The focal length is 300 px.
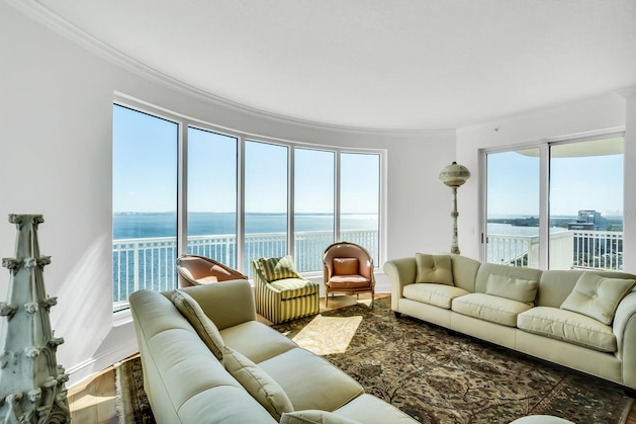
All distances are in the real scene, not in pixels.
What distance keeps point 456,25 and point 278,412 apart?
2799 mm

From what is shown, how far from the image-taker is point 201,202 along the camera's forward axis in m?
4.20

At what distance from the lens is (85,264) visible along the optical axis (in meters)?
2.65

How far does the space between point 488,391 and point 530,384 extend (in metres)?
0.43

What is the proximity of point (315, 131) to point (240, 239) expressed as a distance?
2.26 metres

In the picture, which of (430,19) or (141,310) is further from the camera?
(430,19)

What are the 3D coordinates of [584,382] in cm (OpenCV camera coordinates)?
(226, 144, 257)

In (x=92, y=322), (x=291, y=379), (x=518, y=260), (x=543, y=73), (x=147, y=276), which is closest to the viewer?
(x=291, y=379)

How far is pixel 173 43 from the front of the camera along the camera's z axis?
2652mm

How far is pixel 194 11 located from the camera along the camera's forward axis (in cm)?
223

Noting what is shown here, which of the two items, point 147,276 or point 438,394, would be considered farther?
point 147,276

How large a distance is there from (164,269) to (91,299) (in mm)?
1424

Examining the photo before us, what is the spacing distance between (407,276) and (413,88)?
8.02ft

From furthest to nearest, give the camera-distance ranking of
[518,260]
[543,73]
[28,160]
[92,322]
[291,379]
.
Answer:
[518,260] > [543,73] > [92,322] > [28,160] > [291,379]

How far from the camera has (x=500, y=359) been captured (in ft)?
9.75

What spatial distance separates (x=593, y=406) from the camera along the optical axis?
224 cm

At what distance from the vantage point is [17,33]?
2.17m

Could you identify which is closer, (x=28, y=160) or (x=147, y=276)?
(x=28, y=160)

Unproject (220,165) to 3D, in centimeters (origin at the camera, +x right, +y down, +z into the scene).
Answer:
(-141, -68, 444)

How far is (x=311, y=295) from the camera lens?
4100mm

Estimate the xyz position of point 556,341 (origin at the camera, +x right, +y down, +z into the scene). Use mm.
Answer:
(2134, 1157, 2714)

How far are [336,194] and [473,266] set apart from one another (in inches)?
100

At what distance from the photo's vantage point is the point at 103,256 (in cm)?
283
